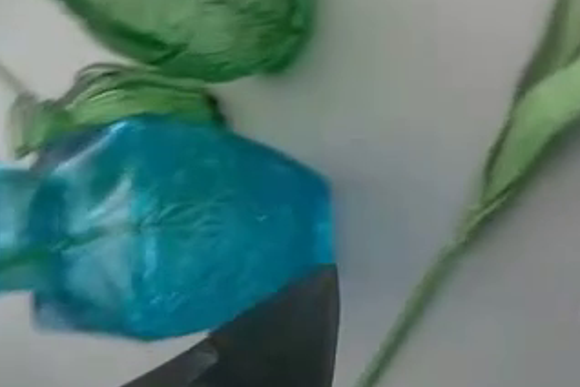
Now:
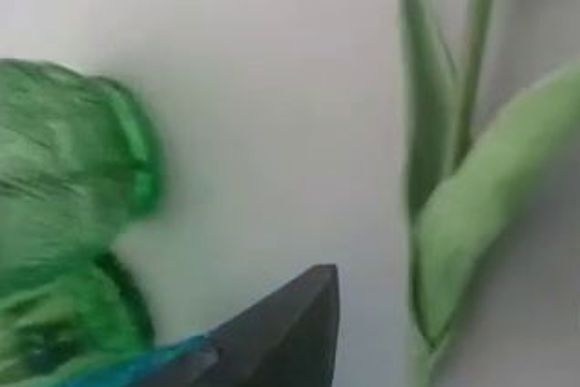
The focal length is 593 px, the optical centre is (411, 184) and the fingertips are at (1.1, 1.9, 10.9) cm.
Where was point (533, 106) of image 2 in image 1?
out of view
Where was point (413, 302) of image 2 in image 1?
[488, 164]
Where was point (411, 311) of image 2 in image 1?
[484, 170]
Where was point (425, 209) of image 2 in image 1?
[532, 89]
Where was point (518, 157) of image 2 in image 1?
out of view
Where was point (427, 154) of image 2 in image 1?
[548, 54]
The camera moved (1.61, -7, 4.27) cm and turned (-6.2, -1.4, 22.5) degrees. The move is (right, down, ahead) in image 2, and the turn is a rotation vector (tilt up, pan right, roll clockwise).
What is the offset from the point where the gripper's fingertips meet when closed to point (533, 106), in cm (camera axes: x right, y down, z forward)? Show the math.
Match in image 1: out of view, so can't triangulate
Depth by eye: about 11.7 cm
Right of the camera = (x - centre x) * depth / focal length = (533 - 411) * 11.7 / 593 = 2.4 cm
Down from the camera = (y - centre y) * depth / focal length = (106 - 184) * 11.7 / 593 = -1.5 cm
From the fingertips = (right, down, depth) - fingertips = (2.4, -1.5, 11.7) - (1.1, 1.9, 10.9) = (1.3, -3.4, 0.8) cm
Would the fingertips close on that exact spot? no
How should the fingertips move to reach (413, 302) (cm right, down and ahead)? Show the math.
Match in image 1: (488, 164)
Lens distortion: small
Corrected for the turn = (488, 164) rotated by (6.2, 1.4, -22.5) degrees = (477, 69)
Parallax in y = 69 - 302 = -233 px
Pixels from centre = 69 - 184 = -115 px
Depth = (focal length * move down - pixels from centre * move ahead) / parallax = (593 * (-7) - (-115) * 4.27) / (-233) = (-4151 - (-491.05)) / (-233) = -3659.95 / (-233) = 15.7 cm
Right of the camera = (x - centre x) * depth / focal length = (413 - 411) * 15.7 / 593 = 0.1 cm
Down from the camera = (y - centre y) * depth / focal length = (302 - 184) * 15.7 / 593 = 3.1 cm
From the fingertips = (right, down, depth) - fingertips = (0.1, 3.1, 15.7) - (1.1, 1.9, 10.9) = (-1.0, 1.2, 4.8) cm
Would the fingertips close on that exact spot? no
